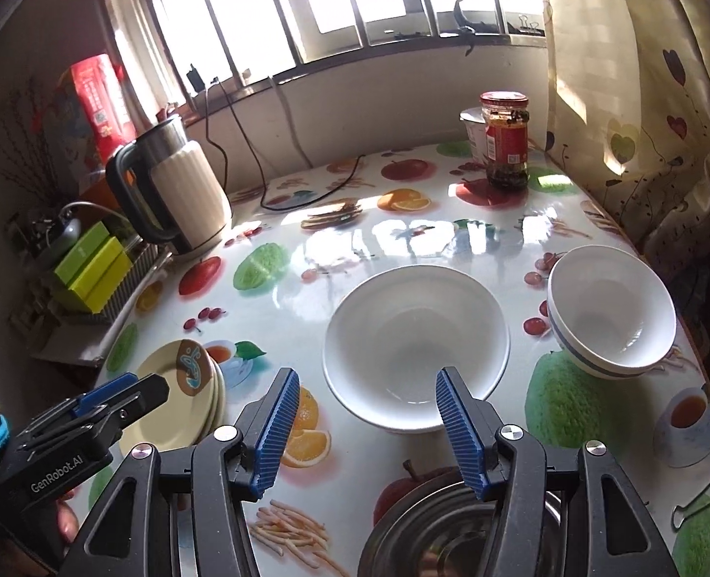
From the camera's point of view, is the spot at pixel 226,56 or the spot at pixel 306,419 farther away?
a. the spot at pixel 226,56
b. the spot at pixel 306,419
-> a
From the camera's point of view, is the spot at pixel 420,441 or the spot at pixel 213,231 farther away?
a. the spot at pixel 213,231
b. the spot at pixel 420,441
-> a
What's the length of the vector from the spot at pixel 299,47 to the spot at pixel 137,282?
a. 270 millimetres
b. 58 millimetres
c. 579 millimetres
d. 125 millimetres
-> c
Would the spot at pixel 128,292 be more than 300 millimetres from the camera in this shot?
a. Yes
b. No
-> a
